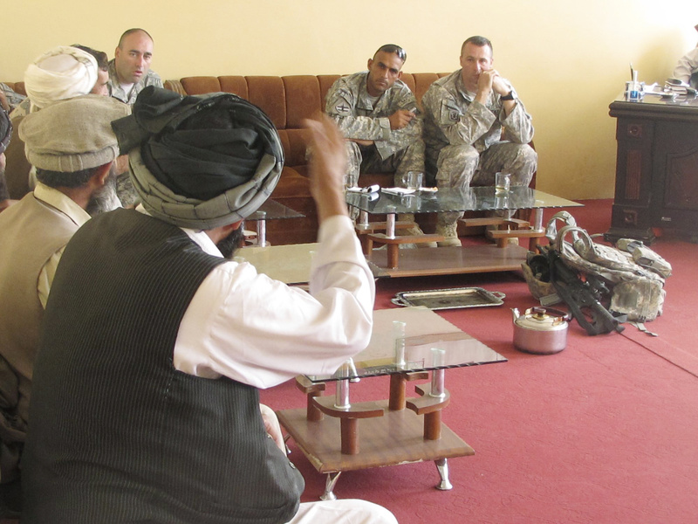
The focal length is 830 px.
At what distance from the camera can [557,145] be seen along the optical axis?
6562 mm

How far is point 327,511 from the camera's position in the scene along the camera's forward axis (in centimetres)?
142

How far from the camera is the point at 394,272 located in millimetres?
4133

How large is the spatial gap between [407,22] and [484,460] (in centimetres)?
413

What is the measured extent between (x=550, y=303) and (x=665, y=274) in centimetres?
59

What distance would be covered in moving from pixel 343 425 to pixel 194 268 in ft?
4.11

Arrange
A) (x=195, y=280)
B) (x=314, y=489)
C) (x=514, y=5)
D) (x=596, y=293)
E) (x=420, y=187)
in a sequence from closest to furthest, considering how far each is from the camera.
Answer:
(x=195, y=280) → (x=314, y=489) → (x=596, y=293) → (x=420, y=187) → (x=514, y=5)

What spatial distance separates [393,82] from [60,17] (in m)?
2.11

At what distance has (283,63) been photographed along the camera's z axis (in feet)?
18.9

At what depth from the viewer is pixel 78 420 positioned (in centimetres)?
118

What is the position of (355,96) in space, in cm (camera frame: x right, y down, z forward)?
(4, -103, 521)

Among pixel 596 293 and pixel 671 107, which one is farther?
pixel 671 107

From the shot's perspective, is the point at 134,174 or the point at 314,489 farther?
the point at 314,489

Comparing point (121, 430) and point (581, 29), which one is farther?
point (581, 29)

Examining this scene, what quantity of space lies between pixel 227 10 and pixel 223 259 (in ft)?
15.5

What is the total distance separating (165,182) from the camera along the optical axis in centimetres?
122

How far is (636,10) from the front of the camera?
21.4ft

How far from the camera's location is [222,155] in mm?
1226

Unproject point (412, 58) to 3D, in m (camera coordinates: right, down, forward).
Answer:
(0.46, -1.47, 6.03)

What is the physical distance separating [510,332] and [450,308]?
37cm

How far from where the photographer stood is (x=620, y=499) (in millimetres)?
2330

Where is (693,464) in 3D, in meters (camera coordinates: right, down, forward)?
(1.05, 0.62, 2.54)

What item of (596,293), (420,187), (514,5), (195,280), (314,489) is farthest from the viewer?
(514,5)
